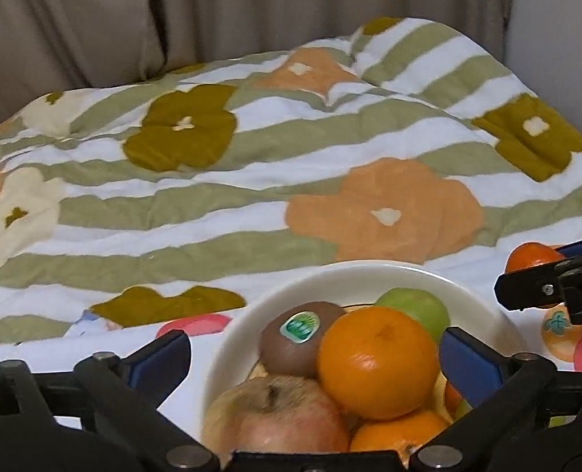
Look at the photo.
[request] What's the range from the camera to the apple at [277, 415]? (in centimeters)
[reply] 17.6 centimeters
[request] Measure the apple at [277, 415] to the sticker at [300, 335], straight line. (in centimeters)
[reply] 6.6 centimeters
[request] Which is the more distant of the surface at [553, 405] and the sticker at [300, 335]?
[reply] The sticker at [300, 335]
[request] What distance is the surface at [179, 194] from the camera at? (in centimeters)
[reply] 70.8 centimeters
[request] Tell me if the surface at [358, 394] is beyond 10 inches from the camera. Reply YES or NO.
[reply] NO
